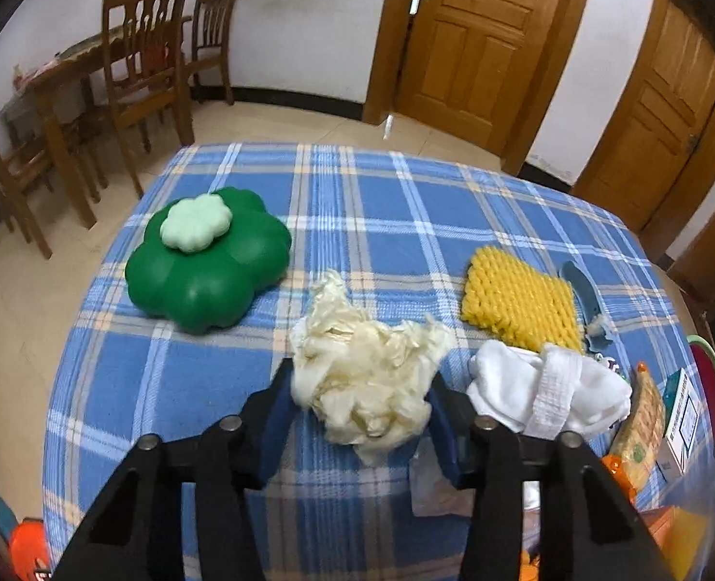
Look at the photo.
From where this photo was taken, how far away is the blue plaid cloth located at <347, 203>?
Maybe 8.0 inches.
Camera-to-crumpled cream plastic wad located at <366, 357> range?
4.1 inches.
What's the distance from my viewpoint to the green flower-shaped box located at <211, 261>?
Depth: 4.8 inches.
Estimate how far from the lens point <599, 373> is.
Maybe 3.6 inches.
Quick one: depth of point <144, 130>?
Close to 45.1 inches.
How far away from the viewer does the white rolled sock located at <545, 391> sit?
4.1 inches from the camera.
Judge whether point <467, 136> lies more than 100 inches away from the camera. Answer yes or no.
No.
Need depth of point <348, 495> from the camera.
The camera is 3.9 inches from point <348, 495>.
